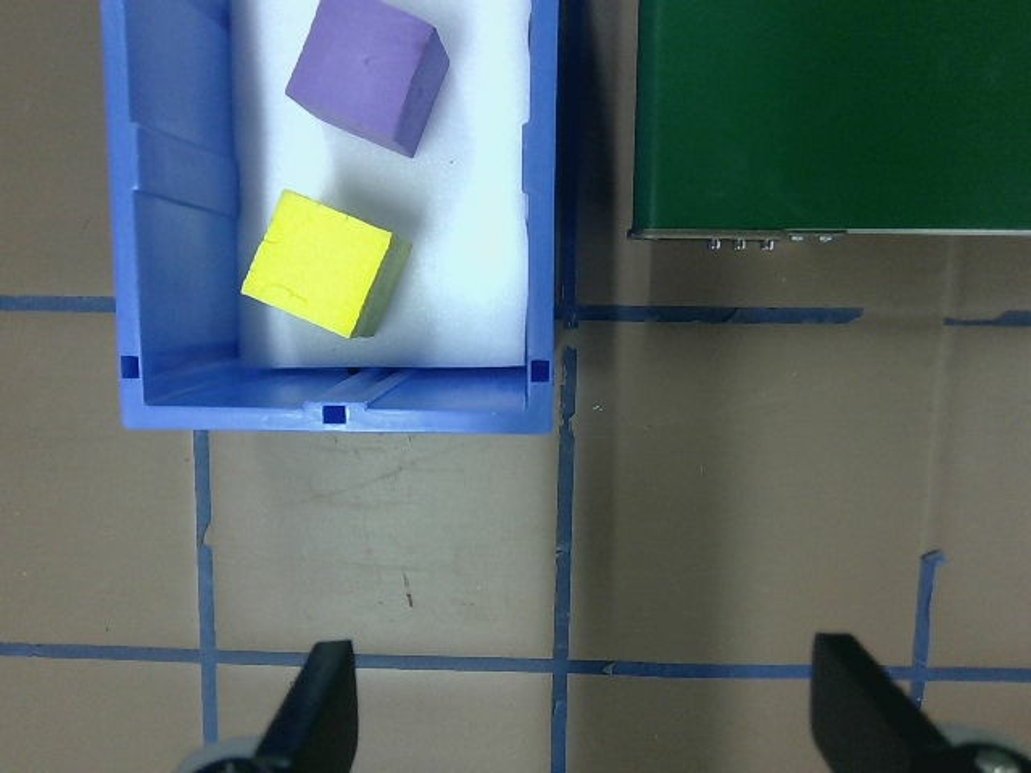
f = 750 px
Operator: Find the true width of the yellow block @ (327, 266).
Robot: About 7.3 cm
